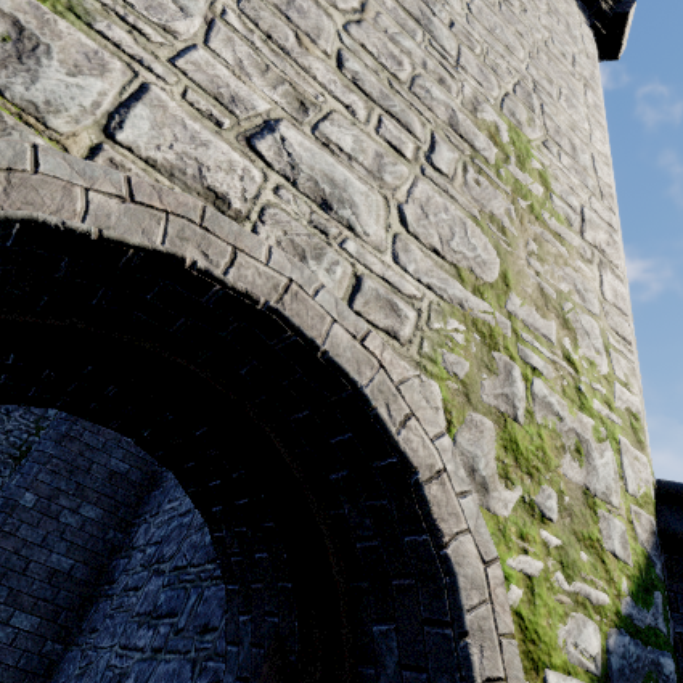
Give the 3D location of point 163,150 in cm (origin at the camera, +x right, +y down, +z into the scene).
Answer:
(-75, -82, 215)

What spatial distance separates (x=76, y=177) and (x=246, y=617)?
111 inches

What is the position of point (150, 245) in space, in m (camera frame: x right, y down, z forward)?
(-0.67, -0.35, 1.84)

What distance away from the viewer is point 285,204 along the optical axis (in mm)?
2457

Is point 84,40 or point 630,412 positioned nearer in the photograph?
point 84,40

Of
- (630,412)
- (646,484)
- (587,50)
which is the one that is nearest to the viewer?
(646,484)

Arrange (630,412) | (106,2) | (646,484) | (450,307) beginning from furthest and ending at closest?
(630,412)
(646,484)
(450,307)
(106,2)

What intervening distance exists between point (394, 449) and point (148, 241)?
127cm

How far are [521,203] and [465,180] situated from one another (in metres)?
0.70

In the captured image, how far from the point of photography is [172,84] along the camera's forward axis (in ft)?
7.57

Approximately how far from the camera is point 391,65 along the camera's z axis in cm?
358

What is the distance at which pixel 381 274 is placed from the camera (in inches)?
106

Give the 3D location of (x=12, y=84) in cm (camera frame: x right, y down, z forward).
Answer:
(-120, -95, 187)

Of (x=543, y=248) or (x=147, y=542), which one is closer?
(x=543, y=248)

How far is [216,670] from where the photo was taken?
4.17m

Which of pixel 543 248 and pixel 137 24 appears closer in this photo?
pixel 137 24

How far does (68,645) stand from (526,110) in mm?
9002

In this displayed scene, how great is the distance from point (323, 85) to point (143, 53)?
1101 millimetres

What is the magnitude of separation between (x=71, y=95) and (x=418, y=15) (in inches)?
133

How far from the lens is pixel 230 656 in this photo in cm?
352

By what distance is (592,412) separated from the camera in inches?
136

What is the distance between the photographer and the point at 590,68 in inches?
279

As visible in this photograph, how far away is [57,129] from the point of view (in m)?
1.91
